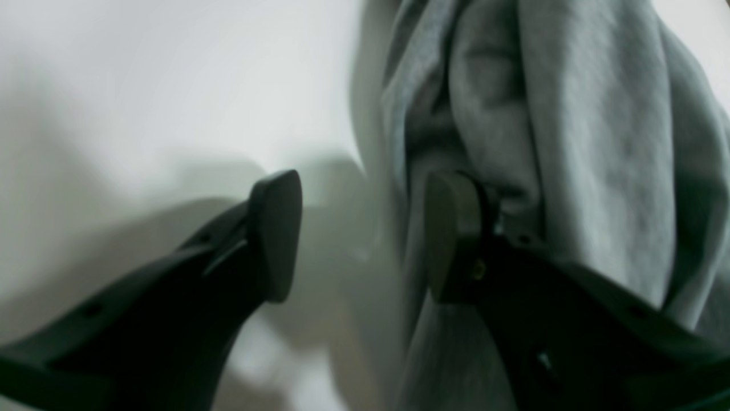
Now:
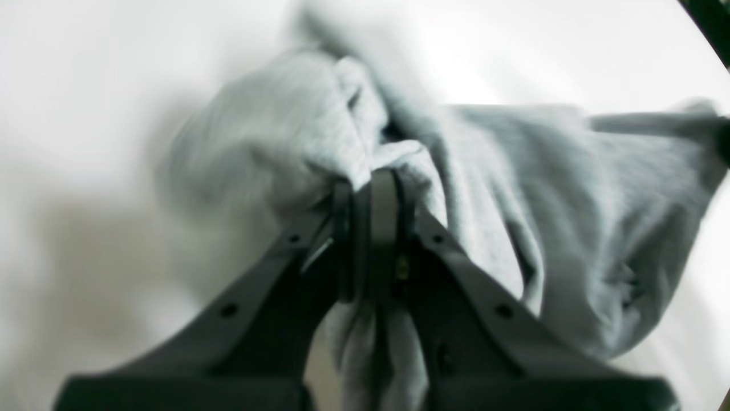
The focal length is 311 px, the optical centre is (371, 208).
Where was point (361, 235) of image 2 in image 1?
moved
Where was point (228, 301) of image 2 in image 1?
on the gripper
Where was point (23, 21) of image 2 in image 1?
out of view
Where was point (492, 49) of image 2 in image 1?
out of view
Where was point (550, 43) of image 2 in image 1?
out of view
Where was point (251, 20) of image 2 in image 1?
out of view
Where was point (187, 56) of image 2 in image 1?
out of view
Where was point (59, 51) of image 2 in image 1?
out of view
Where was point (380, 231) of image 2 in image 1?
moved
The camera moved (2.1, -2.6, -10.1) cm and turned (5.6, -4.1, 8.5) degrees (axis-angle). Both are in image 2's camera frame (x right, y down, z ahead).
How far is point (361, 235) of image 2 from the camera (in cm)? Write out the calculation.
In image 1: it moved, so can't triangulate
Depth ~ 10.1 cm
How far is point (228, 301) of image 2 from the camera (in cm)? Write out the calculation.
In image 1: it moves with the camera, so can't triangulate
Depth ~ 6.5 cm
